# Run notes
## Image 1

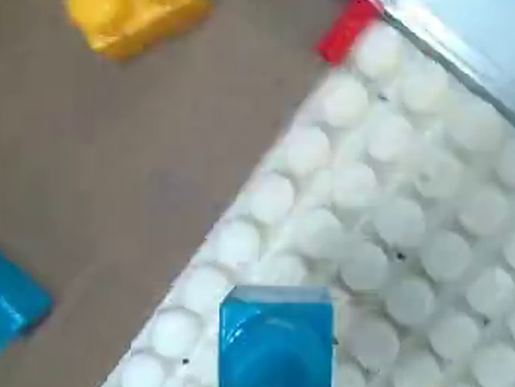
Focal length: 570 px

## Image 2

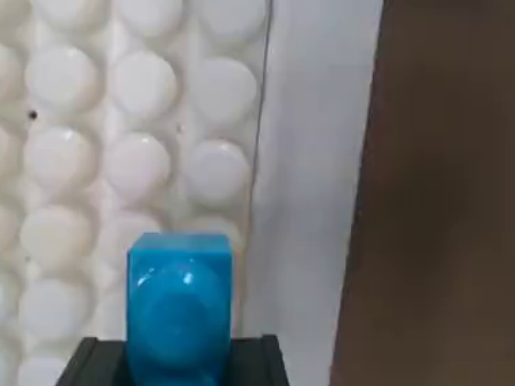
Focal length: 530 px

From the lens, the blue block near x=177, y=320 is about 5 inches away.
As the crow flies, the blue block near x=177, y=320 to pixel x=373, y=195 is 5 inches.
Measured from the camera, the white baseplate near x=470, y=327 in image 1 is 12 inches away.
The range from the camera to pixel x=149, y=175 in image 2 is 8 inches.
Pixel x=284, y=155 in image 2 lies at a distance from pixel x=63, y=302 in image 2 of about 4 inches.
